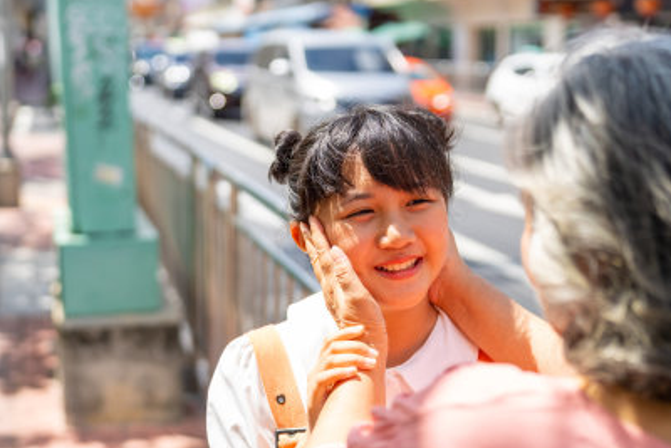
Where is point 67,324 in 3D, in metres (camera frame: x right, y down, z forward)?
(-1.27, 0.48, 5.37)

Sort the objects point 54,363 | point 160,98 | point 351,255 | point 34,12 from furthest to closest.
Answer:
point 34,12 → point 160,98 → point 54,363 → point 351,255

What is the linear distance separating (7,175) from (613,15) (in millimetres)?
20052

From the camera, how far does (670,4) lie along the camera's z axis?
27617mm

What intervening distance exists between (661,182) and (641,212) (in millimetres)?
35

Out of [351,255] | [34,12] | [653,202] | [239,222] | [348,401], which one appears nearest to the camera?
[653,202]

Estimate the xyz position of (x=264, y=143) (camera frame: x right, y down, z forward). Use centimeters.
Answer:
(-126, -142, 1995)

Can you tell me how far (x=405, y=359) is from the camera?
1.79m

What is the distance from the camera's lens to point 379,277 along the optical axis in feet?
5.68

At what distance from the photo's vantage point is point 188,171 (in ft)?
20.9

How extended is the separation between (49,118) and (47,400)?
2012 centimetres

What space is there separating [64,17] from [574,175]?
4.72 m

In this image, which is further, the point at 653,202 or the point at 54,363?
the point at 54,363

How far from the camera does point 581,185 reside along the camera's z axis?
1.15m

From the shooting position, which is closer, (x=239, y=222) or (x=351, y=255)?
(x=351, y=255)

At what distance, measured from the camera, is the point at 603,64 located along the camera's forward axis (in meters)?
1.21

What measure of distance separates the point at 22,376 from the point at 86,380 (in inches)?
35.9

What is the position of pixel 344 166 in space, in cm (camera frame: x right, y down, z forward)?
(1, -9, 174)

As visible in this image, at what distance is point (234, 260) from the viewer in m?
4.89

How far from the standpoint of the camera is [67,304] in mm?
5473

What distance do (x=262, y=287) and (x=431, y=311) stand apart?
2406mm

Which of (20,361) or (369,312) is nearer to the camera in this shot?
(369,312)

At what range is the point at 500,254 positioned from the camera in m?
9.50
